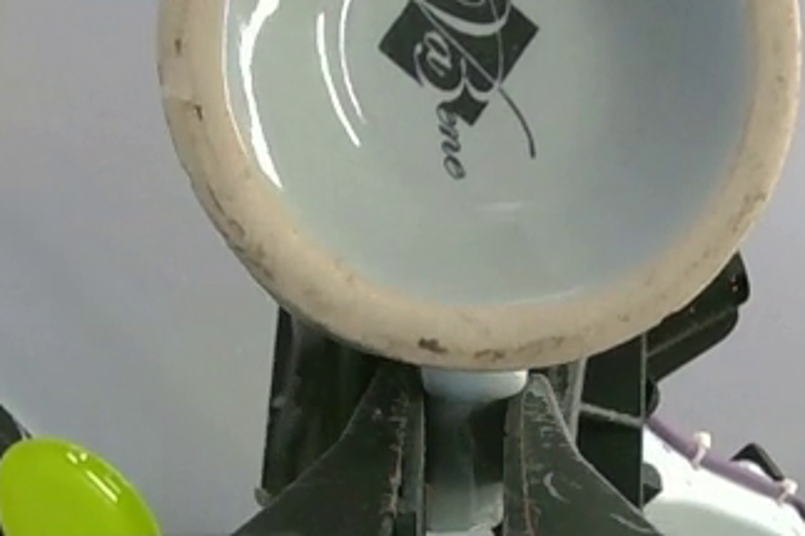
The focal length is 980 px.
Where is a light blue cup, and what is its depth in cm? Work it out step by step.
Location: (477, 1)
Edge pixels: (160, 47), (798, 47)
Span in the image = 798 - 160 = 638 px
Physical span ≈ 6.5 cm
Distance from the camera = focal length × physical span / span in the image = 980 × 6.5 / 638 = 10.0 cm
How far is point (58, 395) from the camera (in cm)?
80.5
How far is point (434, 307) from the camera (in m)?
0.100
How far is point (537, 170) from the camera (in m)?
0.105
